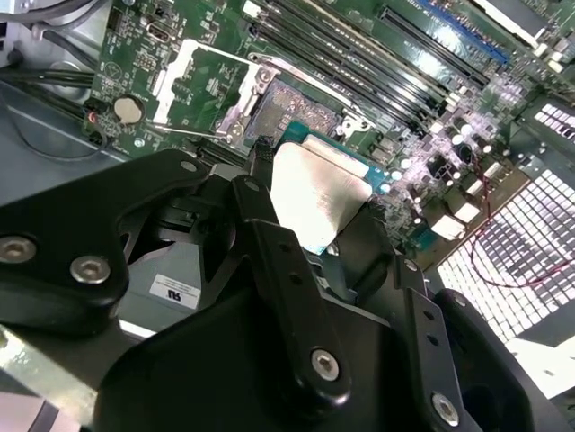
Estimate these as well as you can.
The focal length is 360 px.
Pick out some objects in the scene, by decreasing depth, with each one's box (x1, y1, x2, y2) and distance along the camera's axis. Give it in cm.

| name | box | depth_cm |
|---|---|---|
| black cable | [10, 81, 85, 123] | 28.4 |
| black cable | [0, 91, 110, 162] | 28.0 |
| black cable | [3, 78, 93, 89] | 26.9 |
| black cable | [0, 68, 94, 80] | 26.1 |
| black cable | [25, 24, 98, 69] | 25.6 |
| green motherboard | [92, 0, 575, 248] | 25.3 |
| perforated metal grille | [535, 104, 575, 142] | 23.6 |
| black RAM slot | [379, 8, 490, 90] | 22.7 |
| red wire | [470, 159, 575, 289] | 21.0 |

